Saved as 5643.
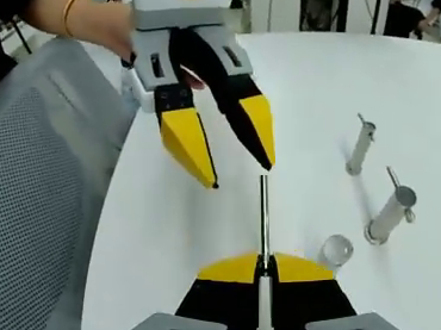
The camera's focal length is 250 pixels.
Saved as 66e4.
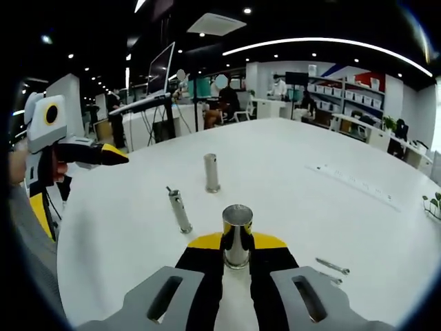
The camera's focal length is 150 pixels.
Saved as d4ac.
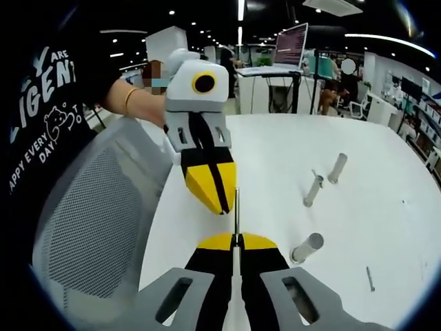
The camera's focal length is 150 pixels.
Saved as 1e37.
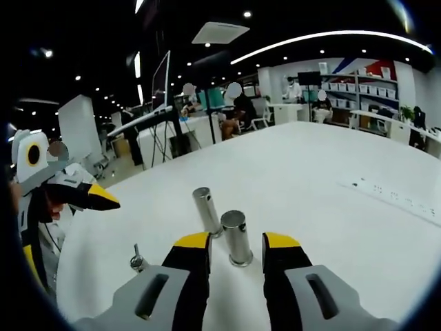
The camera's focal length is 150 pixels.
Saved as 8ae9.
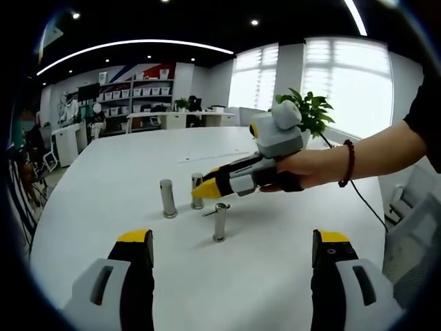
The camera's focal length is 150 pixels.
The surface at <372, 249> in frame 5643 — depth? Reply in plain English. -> Somewhere near 0.185 m.
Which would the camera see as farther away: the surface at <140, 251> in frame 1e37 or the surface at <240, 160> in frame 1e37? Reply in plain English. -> The surface at <240, 160> in frame 1e37 sits farther back.
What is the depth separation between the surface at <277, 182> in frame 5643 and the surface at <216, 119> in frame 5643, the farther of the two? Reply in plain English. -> Estimated 0.078 m.
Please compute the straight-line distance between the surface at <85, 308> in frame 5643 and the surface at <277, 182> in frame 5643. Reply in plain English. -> Around 0.229 m, point to point.
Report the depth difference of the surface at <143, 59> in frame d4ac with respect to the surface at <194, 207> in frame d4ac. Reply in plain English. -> The surface at <143, 59> in frame d4ac is 2.924 m farther back.
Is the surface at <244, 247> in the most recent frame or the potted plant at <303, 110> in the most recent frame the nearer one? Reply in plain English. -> Closer: the surface at <244, 247> in the most recent frame
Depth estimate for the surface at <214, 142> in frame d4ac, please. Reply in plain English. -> Close to 0.158 m.
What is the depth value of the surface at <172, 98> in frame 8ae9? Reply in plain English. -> Depth: 4.585 m.
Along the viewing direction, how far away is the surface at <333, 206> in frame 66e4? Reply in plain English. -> The surface at <333, 206> in frame 66e4 sits about 0.200 m away.
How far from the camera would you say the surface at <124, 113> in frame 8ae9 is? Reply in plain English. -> Looks like 3.737 m.
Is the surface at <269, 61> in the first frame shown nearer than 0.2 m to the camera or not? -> No.
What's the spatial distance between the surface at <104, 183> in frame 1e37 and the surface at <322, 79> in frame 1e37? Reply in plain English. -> Just about 7.040 m.
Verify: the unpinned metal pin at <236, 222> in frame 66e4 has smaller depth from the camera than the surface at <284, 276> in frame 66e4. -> No.
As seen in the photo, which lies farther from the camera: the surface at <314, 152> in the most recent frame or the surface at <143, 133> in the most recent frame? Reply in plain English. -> Farther: the surface at <143, 133> in the most recent frame
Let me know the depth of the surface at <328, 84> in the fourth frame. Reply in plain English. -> Looks like 3.522 m.
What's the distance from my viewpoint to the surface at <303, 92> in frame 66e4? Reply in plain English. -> It's about 4.211 m away.
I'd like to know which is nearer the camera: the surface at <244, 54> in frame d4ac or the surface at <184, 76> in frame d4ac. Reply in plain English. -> Should be the surface at <184, 76> in frame d4ac.
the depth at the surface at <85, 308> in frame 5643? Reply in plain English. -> I'd say 0.182 m.
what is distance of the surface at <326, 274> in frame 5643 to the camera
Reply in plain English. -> 0.083 m, roughly.
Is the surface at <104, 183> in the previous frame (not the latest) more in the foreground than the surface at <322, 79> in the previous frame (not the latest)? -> Yes.
